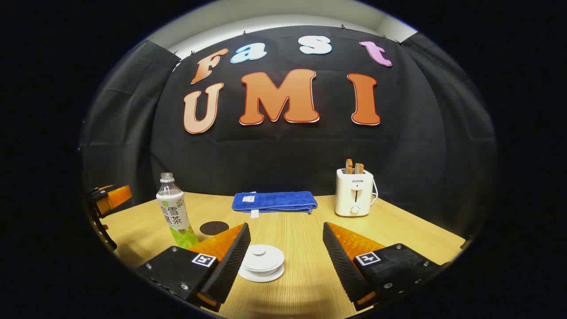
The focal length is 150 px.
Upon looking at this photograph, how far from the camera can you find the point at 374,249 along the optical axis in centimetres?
7.4

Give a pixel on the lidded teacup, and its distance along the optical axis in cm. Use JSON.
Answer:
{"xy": [262, 261], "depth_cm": 17.6}

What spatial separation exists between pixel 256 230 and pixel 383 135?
0.764 metres

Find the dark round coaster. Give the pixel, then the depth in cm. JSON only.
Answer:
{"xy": [214, 227], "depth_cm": 37.8}

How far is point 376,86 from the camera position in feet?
1.784

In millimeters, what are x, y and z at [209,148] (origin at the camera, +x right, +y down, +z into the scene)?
(-411, -91, 698)

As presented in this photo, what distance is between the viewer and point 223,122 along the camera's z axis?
67.3 cm

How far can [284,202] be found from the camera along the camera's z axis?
589 mm

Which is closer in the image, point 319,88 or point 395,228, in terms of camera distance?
point 395,228

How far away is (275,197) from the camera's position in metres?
0.649

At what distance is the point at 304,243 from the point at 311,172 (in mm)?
442

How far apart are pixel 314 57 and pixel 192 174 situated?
1049 mm

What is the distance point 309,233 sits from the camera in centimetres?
36.1

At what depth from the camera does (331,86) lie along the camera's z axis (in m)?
0.594

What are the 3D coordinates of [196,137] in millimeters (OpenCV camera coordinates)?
(-502, -166, 684)

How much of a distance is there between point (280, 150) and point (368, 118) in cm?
49.1

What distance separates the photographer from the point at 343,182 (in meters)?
0.461

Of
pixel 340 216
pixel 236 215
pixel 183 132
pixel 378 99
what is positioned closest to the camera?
pixel 340 216

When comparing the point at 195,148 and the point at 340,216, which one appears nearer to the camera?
the point at 340,216
